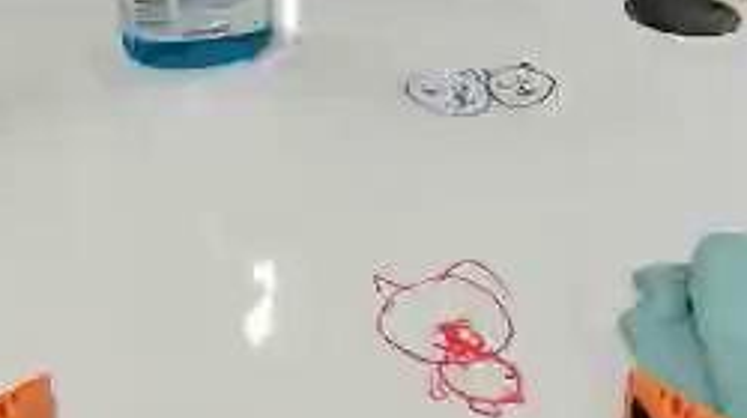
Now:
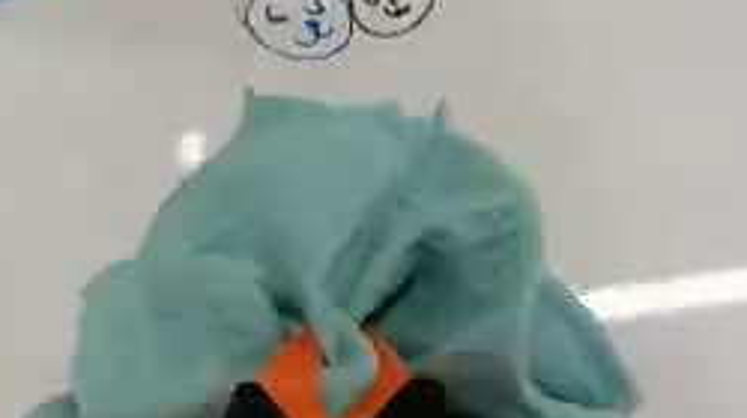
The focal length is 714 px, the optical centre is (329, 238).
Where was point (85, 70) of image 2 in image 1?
[287, 110]
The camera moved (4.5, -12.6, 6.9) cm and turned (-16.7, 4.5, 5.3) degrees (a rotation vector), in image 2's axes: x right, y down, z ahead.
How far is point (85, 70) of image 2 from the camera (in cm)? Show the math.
Match in image 1: (287, 110)
Lens distortion: small
Corrected for the turn = (287, 110) rotated by (16.7, -4.5, -5.3) degrees = (199, -118)
Shift in y = -118 - 70 = -188 px
Pixels from centre = -118 - 238 = -356 px
Depth = (focal length * move down - pixels from centre * move ahead) / shift = (714 * (-12.6) - (-356) * 6.9) / (-188) = (-8996.4 - (-2456.4)) / (-188) = -6540 / (-188) = 34.8 cm
